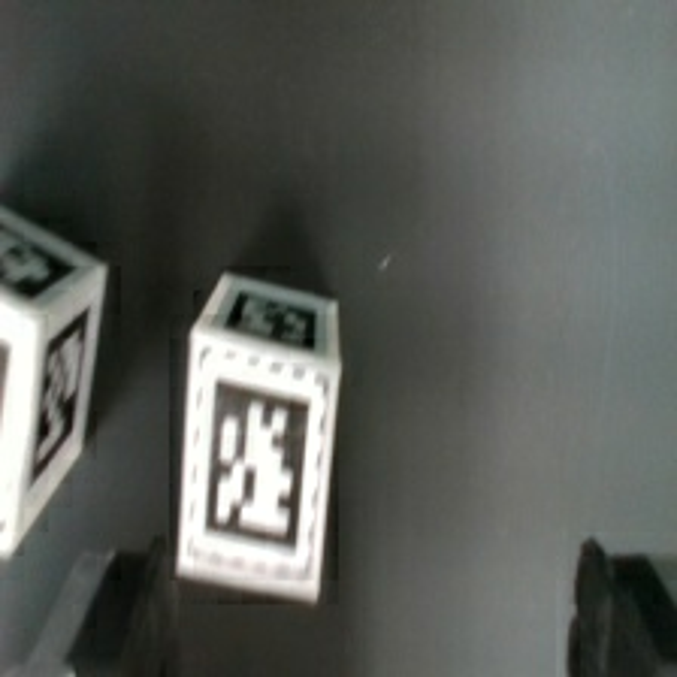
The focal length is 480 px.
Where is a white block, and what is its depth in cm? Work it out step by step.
Position in the image: (264, 376)
Endpoints: (185, 430), (330, 444)
Size in the image = sqrt((330 - 185)^2 + (444 - 430)^2) = 146 px
Real size: about 3.0 cm
Distance from the camera = focal length * real size / size in the image = 480 * 3.0 / 146 = 9.9 cm
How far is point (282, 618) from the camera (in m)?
0.14
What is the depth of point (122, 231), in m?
0.12
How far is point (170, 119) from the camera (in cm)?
12.0
